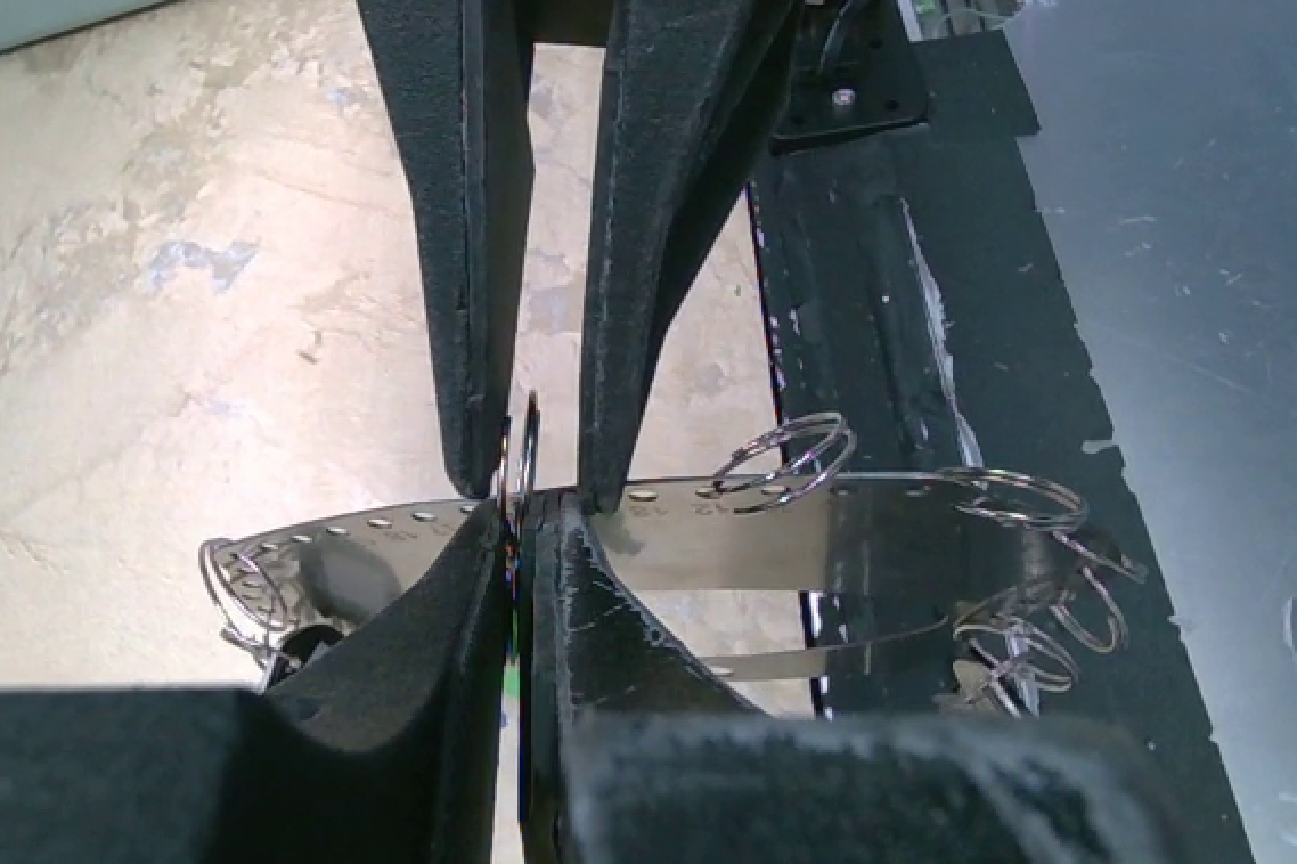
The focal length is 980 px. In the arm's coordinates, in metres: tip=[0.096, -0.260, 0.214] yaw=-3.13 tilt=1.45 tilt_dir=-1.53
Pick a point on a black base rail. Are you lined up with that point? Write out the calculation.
Black base rail: pixel (881, 251)
Going straight down, the gripper lands at: (532, 511)
Error right in the picture ~ 0.088 m
Error up in the picture ~ 0.193 m
Picture right, in the arm's axes = (cos(yaw), sin(yaw)) = (cos(-3.13), sin(-3.13)) = (-1.000, -0.012)
Picture up, in the arm's axes = (-sin(yaw), cos(yaw)) = (0.012, -1.000)
Move = error right * picture right + error up * picture up = 0.088 * (-1.000, -0.012) + 0.193 * (0.012, -1.000) = (-0.086, -0.194) m
New position = tip + move = (0.096, -0.260) + (-0.086, -0.194) = (0.010, -0.454) m
Distance to move = sqrt((-0.086)**2 + (-0.194)**2) = 0.212 m
Lined up (within 0.02 m)? 0.212 >= 0.02, so no
